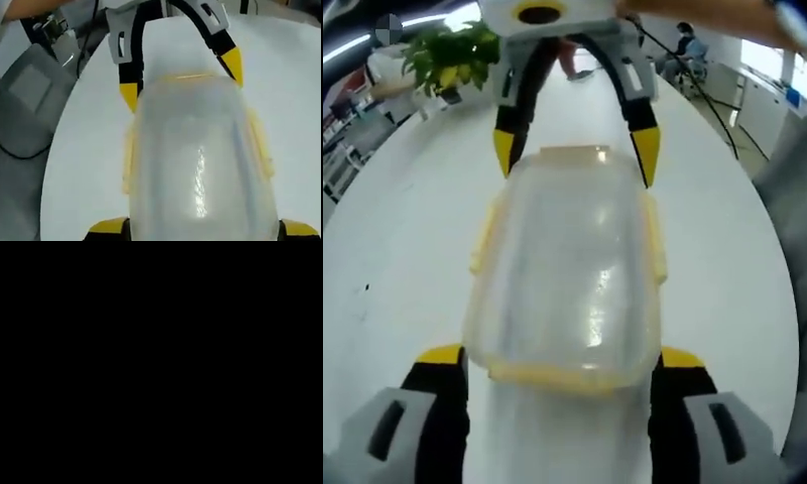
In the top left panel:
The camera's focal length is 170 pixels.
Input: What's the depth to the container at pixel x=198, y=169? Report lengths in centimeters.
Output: 14 cm.
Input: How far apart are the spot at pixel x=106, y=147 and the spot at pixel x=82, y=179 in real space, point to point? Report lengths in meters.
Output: 0.06 m.
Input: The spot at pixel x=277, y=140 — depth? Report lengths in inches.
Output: 7 in.
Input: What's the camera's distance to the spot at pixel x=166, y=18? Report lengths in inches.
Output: 21 in.
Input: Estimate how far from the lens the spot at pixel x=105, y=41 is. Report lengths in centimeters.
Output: 51 cm.
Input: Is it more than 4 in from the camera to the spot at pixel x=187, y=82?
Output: Yes.
